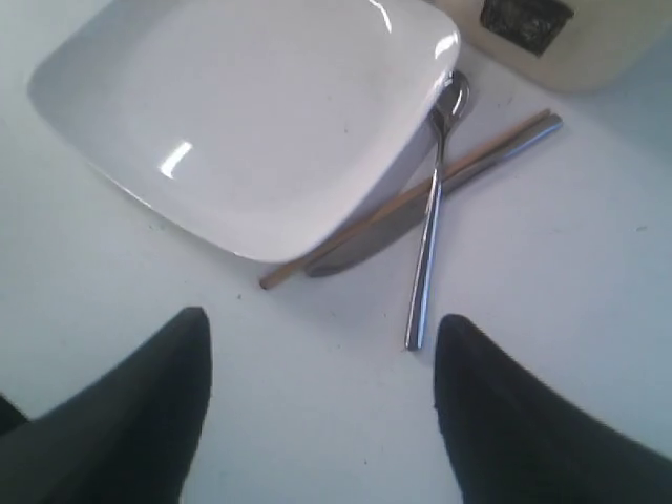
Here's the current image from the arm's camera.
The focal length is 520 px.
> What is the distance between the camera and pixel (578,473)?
73 mm
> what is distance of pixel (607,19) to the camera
298 mm
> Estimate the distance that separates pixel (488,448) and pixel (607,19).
286 mm
